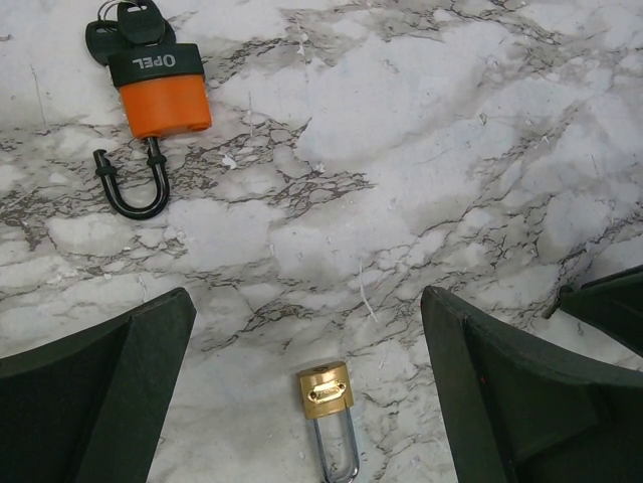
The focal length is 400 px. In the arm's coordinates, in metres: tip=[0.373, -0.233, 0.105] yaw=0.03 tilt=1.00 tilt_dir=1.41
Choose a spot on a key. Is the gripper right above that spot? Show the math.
Key: pixel (142, 22)
Going straight down, the gripper lands at: (268, 291)
Offset right in the picture ≈ -0.073 m
Offset up in the picture ≈ 0.140 m
Picture right, in the arm's axes = (cos(yaw), sin(yaw)) = (cos(0.03), sin(0.03)) = (1.000, 0.030)
Picture up, in the arm's axes = (-sin(yaw), cos(yaw)) = (-0.030, 1.000)
Move = offset right × picture right + offset up × picture up = -0.073 × (1.000, 0.030) + 0.140 × (-0.030, 1.000) = (-0.077, 0.138) m
Goal = tip + move = (0.373, -0.233) + (-0.077, 0.138) = (0.296, -0.095) m
Length of the move = √((-0.077)² + 0.138²) = 0.158 m
Lined up (within 0.02 m)? 0.158 ≥ 0.02, so no
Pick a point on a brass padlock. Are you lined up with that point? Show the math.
Brass padlock: pixel (327, 392)
Going straight down, the gripper lands at: (268, 291)
Offset right in the picture ≈ 0.033 m
Offset up in the picture ≈ -0.059 m
Picture right, in the arm's axes = (cos(yaw), sin(yaw)) = (cos(0.03), sin(0.03)) = (1.000, 0.030)
Picture up, in the arm's axes = (-sin(yaw), cos(yaw)) = (-0.030, 1.000)
Move = offset right × picture right + offset up × picture up = 0.033 × (1.000, 0.030) + (-0.059) × (-0.030, 1.000) = (0.035, -0.058) m
Goal = tip + move = (0.373, -0.233) + (0.035, -0.058) = (0.408, -0.291) m
Length of the move = √(0.035² + (-0.058)²) = 0.068 m
Lined up (within 0.02 m)? 0.068 ≥ 0.02, so no
